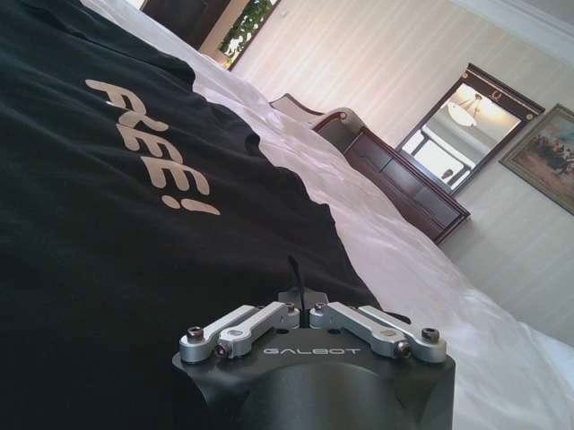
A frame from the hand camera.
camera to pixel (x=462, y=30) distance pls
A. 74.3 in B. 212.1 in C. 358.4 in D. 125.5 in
D
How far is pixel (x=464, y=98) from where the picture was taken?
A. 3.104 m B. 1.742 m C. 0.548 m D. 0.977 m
A
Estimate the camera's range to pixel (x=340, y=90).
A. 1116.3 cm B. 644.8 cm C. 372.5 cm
C
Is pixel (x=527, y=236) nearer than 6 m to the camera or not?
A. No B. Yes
B
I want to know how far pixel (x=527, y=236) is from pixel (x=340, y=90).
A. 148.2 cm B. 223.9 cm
B
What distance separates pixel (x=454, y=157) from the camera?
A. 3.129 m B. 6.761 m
A
